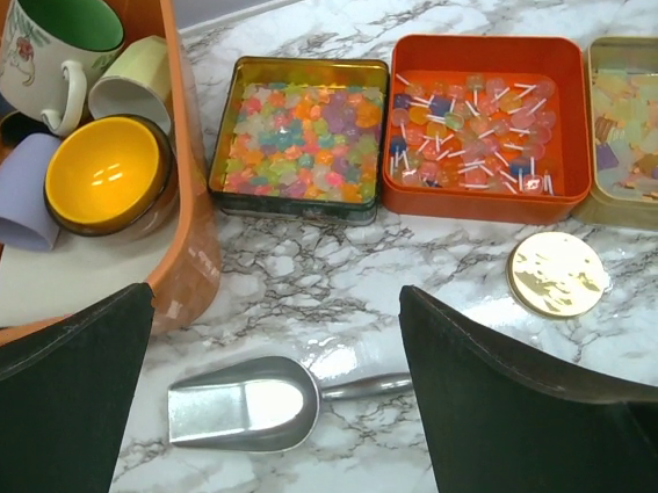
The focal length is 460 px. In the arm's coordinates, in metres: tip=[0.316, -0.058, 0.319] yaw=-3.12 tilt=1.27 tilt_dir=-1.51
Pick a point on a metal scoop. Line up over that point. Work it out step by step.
Metal scoop: pixel (257, 404)
Spot straight below the gripper: (325, 382)
Gap right in the image ≈ -0.061 m
Gap up in the image ≈ -0.021 m
Image right, in the arm's axes = (cos(yaw), sin(yaw)) = (cos(-3.12), sin(-3.12)) = (-1.000, -0.022)
Image up, in the arm's axes = (-sin(yaw), cos(yaw)) = (0.022, -1.000)
Move = gap right × image right + gap up × image up = -0.061 × (-1.000, -0.022) + (-0.021) × (0.022, -1.000) = (0.061, 0.022) m
New position = tip + move = (0.316, -0.058) + (0.061, 0.022) = (0.377, -0.036) m
Length of the move = √(0.061² + 0.022²) = 0.065 m
Lined up before moving (within 0.02 m)? 0.065 ≥ 0.02, so no
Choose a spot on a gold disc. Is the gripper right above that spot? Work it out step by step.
Gold disc: pixel (556, 274)
Spot straight below the gripper: (325, 382)
Gap right in the image ≈ 0.219 m
Gap up in the image ≈ 0.089 m
Image right, in the arm's axes = (cos(yaw), sin(yaw)) = (cos(-3.12), sin(-3.12)) = (-1.000, -0.022)
Image up, in the arm's axes = (-sin(yaw), cos(yaw)) = (0.022, -1.000)
Move = gap right × image right + gap up × image up = 0.219 × (-1.000, -0.022) + 0.089 × (0.022, -1.000) = (-0.217, -0.094) m
New position = tip + move = (0.316, -0.058) + (-0.217, -0.094) = (0.099, -0.152) m
Length of the move = √((-0.217)² + (-0.094)²) = 0.236 m
Lined up (within 0.02 m)? 0.236 ≥ 0.02, so no
